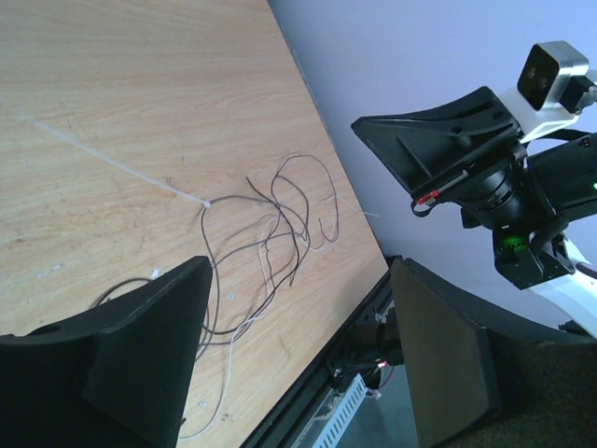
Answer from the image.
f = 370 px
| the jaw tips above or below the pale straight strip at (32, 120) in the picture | below |
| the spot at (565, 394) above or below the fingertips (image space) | below |
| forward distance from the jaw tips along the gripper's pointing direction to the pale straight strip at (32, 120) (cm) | 25.7 |
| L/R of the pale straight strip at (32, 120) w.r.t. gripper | left |
